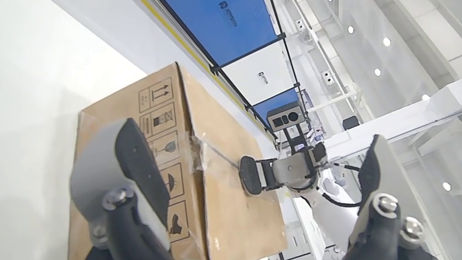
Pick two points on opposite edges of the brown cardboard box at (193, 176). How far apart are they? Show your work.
Real span ≈ 30.3 cm
Edges: (115, 93), (268, 255)
Apparent span = √((268 − 115)² + (255 − 93)²) = 223 px
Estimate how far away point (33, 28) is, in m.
0.302
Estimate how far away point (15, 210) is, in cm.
21.4
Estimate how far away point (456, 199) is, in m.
5.431
